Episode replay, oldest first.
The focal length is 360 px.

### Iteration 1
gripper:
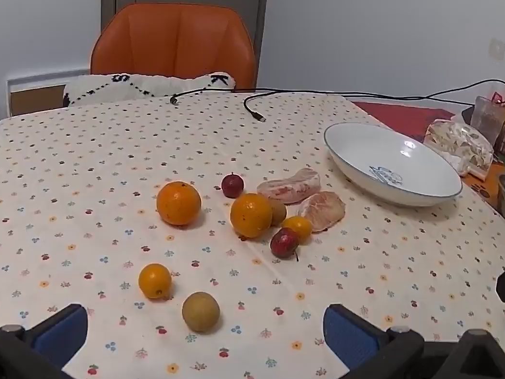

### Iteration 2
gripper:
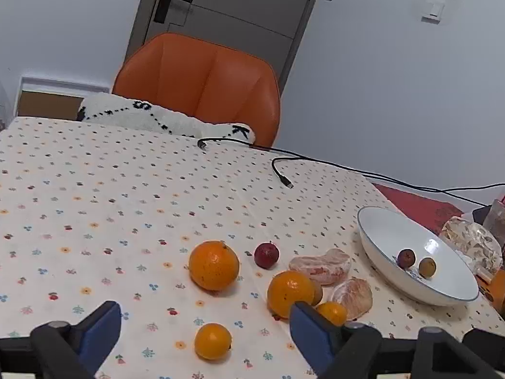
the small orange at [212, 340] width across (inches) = 1.0
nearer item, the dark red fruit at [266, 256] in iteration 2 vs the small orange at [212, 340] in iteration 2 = small orange
